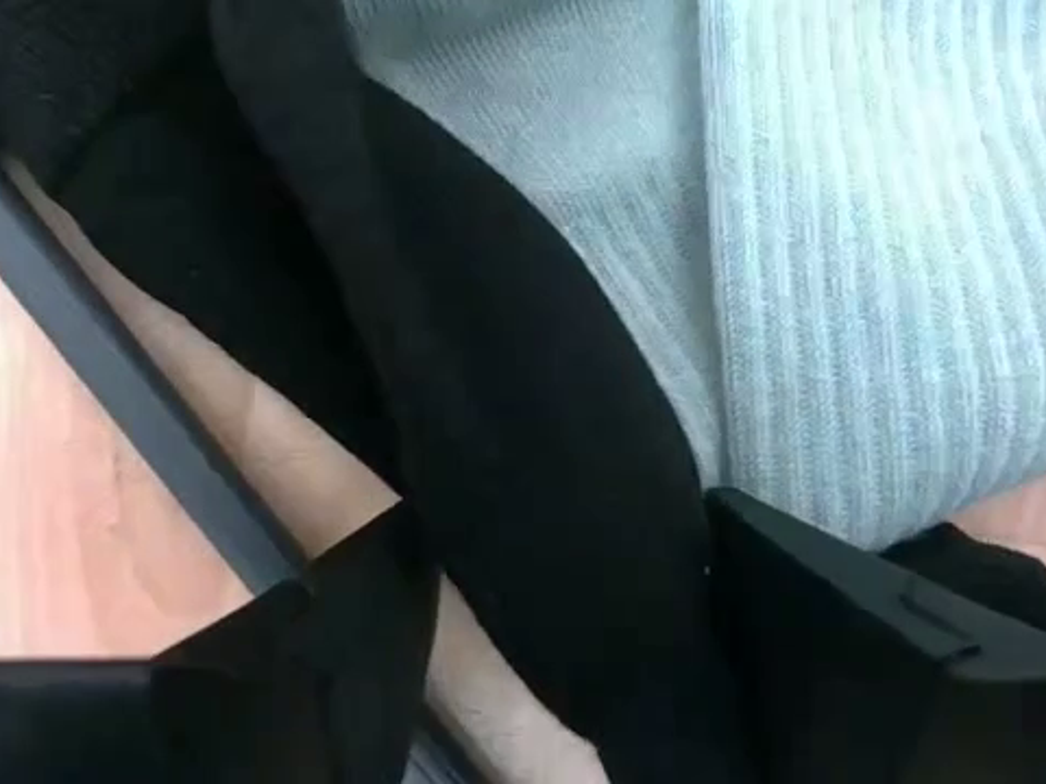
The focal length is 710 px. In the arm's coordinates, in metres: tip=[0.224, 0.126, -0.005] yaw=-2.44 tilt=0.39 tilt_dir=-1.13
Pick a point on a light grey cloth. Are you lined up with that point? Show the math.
Light grey cloth: pixel (864, 186)
Where the gripper would land: (569, 517)
Gap right in the image ≈ 0.038 m
Gap up in the image ≈ 0.049 m
Image right, in the arm's axes = (cos(yaw), sin(yaw)) = (cos(-2.44), sin(-2.44)) = (-0.764, -0.645)
Image up, in the arm's axes = (-sin(yaw), cos(yaw)) = (0.645, -0.764)
Move = gap right * image right + gap up * image up = 0.038 * (-0.764, -0.645) + 0.049 * (0.645, -0.764) = (0.003, -0.062) m
Target = tip + move = (0.224, 0.126) + (0.003, -0.062) = (0.227, 0.064) m
Distance to move = sqrt(0.003^2 + (-0.062)^2) = 0.062 m
Lined up (within 0.02 m)? 0.062 >= 0.02, so no
